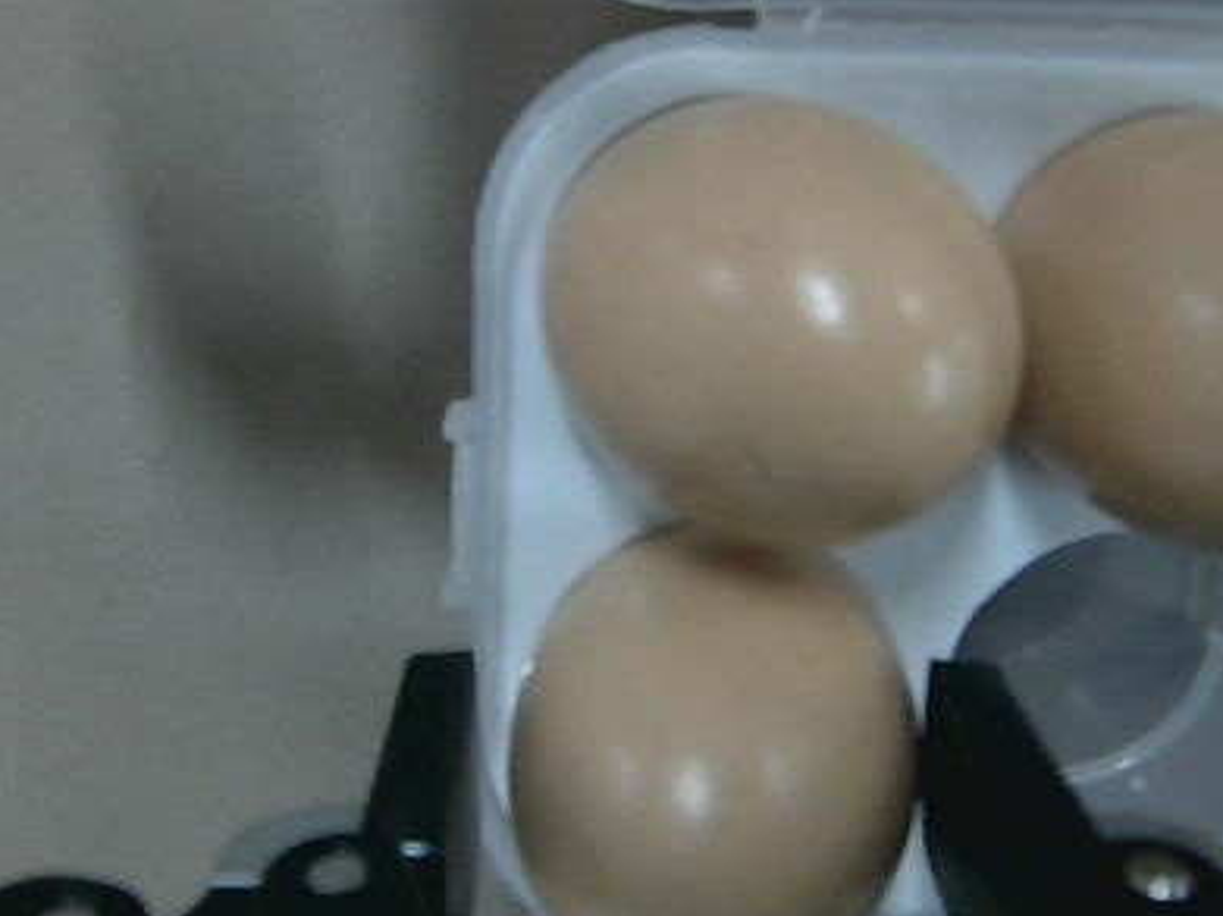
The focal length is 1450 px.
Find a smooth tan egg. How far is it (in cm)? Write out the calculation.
Position in the image: (710, 804)
Opposite edges: (512, 740), (910, 815)
Size in pixels = √((910 - 512)² + (815 - 740)²) = 405 px
Physical size ≈ 3.9 cm
Distance = focal length · physical size / size in pixels = 1450 · 3.9 / 405 = 14.0 cm
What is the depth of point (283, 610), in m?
0.191
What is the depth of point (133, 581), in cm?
19.0
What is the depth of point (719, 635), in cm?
13.7
